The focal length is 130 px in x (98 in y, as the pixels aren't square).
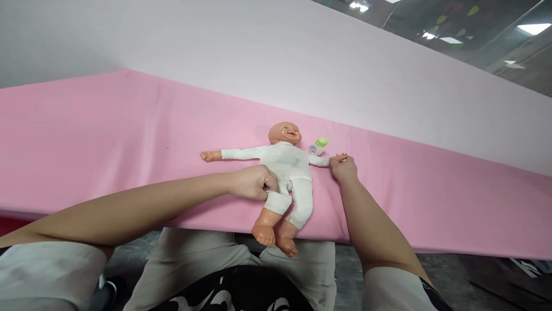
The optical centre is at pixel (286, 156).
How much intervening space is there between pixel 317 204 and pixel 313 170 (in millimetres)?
149

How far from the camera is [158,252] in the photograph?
34.1cm

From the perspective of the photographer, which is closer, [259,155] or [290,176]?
[290,176]

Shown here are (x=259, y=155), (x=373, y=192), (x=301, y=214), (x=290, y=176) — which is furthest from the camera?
(x=373, y=192)

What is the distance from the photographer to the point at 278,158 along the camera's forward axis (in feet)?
1.313

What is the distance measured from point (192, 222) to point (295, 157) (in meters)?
0.316

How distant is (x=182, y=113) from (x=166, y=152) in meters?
0.245

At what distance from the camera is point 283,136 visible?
0.440 meters

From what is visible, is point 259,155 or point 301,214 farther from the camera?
point 259,155

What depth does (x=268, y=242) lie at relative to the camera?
222 mm

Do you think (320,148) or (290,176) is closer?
(290,176)

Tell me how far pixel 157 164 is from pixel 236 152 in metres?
0.205

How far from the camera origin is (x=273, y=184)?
0.292m

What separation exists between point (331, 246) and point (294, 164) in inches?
15.02

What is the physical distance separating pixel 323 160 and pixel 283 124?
8.80 inches

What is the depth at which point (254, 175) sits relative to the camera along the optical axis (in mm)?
272

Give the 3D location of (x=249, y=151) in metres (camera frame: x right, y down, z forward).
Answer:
(-0.119, -0.020, 0.435)

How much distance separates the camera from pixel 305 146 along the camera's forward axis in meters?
0.591

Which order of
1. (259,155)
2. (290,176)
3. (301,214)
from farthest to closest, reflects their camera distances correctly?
(259,155) > (290,176) > (301,214)

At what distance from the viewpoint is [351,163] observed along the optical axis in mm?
448

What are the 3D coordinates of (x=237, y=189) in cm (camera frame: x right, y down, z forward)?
(-9.8, 8.6, 26.8)

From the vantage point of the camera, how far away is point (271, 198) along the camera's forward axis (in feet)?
0.914

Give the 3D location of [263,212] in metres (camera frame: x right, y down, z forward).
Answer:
(-0.045, 0.145, 0.265)
